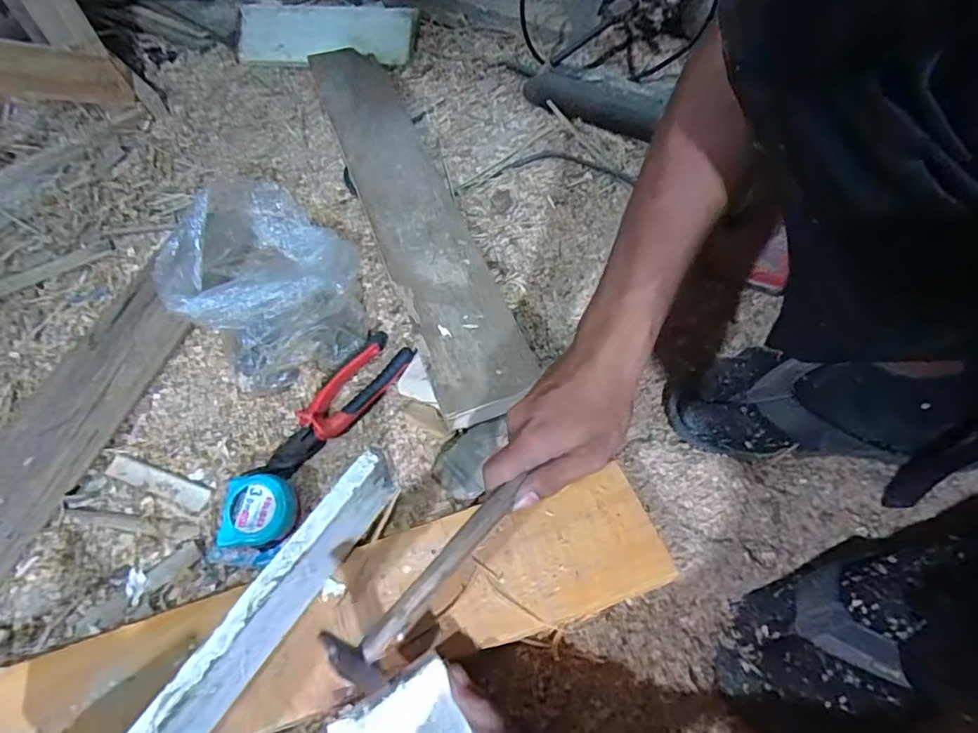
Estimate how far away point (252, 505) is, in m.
0.45
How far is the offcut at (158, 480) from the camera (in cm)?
51.6
